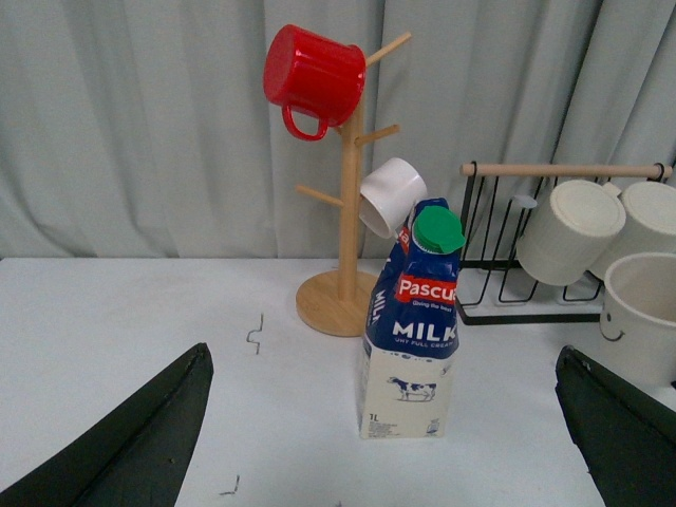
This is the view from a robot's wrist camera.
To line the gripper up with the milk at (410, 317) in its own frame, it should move 4.0 cm to the right and 10.6 cm down.
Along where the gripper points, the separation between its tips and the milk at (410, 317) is 15.0 cm.
